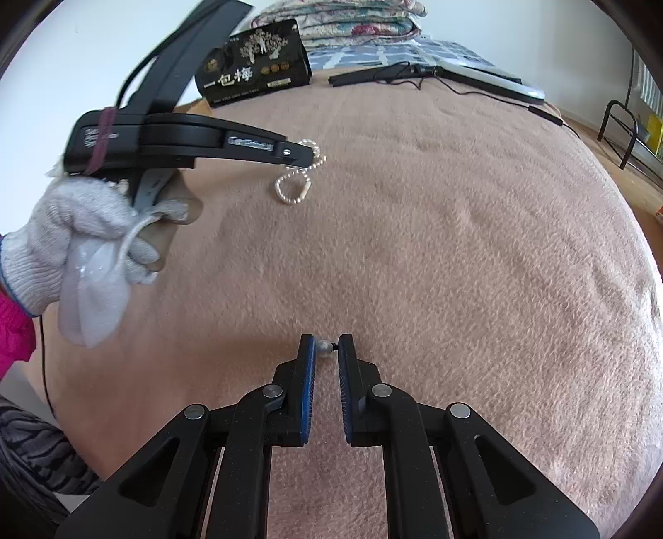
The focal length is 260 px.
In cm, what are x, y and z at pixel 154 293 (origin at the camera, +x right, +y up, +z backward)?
(-14.0, -1.4, -17.4)

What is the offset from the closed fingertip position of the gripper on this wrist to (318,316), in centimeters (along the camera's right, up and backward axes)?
(-0.5, 1.4, -1.1)

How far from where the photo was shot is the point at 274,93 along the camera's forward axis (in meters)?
0.392

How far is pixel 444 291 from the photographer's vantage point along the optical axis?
134 millimetres

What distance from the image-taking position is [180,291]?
16.9 cm

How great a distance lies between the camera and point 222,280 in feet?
0.543

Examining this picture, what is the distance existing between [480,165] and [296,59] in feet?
1.272

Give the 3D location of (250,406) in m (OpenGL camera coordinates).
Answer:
(-0.023, -0.039, -0.067)

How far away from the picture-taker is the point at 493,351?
11.1 cm

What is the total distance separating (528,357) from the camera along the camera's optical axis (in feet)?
0.339

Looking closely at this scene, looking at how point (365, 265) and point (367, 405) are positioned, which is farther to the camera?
point (365, 265)

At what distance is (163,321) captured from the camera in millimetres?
158

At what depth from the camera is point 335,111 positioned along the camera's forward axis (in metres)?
0.284

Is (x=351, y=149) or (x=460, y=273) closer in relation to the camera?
(x=460, y=273)

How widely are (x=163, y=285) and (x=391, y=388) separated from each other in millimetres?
184

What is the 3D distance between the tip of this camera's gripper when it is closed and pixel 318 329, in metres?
0.012

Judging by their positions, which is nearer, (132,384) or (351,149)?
(132,384)

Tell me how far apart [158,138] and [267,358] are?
122mm

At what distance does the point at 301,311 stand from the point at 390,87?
1.275ft

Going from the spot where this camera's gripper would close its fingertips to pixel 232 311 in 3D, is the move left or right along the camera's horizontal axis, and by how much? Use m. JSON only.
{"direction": "left", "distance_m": 0.060}

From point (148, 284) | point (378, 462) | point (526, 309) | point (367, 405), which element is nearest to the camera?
point (367, 405)

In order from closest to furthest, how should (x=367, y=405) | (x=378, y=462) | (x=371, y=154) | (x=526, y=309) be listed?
1. (x=367, y=405)
2. (x=378, y=462)
3. (x=526, y=309)
4. (x=371, y=154)

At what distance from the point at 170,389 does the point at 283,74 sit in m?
0.511

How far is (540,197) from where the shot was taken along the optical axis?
0.513 feet

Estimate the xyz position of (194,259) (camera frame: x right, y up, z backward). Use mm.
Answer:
(-104, 13, -183)

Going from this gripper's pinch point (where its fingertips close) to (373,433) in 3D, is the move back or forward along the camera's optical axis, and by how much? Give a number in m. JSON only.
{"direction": "back", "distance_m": 0.066}

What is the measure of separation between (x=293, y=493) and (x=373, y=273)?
13.1 cm
